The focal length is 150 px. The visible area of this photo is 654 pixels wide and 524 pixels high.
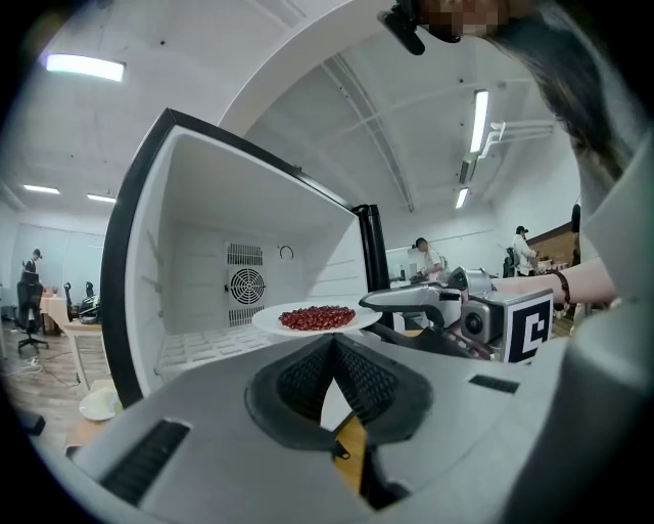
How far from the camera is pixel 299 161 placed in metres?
2.545

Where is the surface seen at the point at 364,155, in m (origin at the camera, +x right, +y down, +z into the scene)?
(0.671, -1.955, 2.507)

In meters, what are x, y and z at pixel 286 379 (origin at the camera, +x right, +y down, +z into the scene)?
(-0.020, 0.058, 0.062)

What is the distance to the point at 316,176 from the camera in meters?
2.998

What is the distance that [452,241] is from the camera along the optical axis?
4.034 metres

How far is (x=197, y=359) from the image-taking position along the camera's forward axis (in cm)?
12.0

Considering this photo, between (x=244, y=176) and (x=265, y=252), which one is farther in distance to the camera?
(x=265, y=252)

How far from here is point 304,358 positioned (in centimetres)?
7.5

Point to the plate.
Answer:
[271, 323]

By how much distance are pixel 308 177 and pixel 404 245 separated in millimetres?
5180

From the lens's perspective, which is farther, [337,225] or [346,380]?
[337,225]

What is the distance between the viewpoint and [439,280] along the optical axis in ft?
0.549

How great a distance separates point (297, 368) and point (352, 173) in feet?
11.499

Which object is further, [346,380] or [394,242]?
[394,242]

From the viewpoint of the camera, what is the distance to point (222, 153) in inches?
5.34

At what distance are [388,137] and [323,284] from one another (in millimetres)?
2887

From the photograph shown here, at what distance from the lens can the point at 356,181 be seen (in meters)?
3.252

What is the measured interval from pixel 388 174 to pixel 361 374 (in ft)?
12.388
